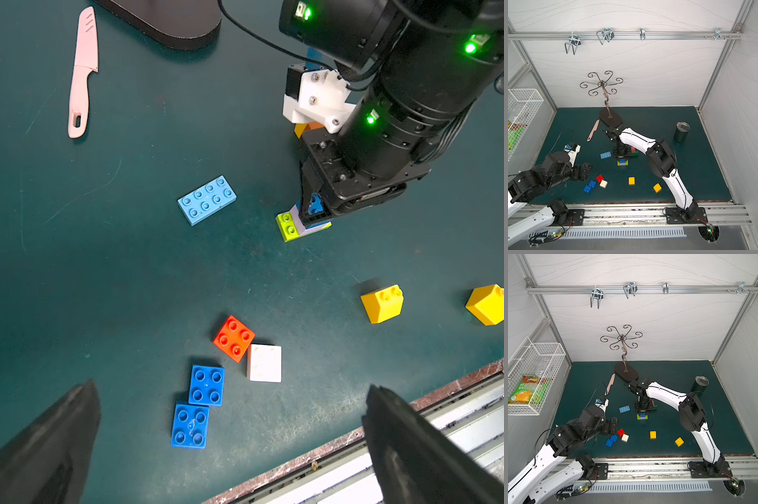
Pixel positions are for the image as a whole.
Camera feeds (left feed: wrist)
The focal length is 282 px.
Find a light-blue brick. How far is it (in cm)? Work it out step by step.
Position in the image: (207, 200)
Opposite edges: (184, 213), (230, 185)
Apparent size = √((230 − 184)² + (213 − 185)²) = 54 px
True size ≈ 6.2 cm
Distance from the camera = focal length × true size / apparent size = 282 × 6.2 / 54 = 32.4 cm
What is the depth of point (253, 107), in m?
0.38
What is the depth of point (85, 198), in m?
0.31
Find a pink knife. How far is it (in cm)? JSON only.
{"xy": [82, 74], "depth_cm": 35.3}
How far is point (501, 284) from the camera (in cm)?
36.4
